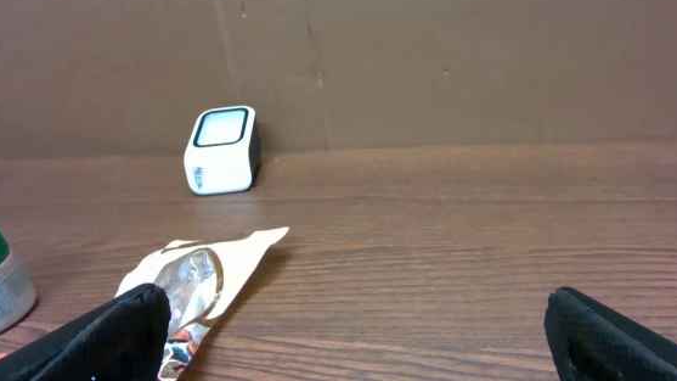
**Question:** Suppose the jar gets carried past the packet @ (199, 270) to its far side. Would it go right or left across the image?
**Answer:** right

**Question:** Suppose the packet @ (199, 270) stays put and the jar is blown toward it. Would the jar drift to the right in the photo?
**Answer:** yes

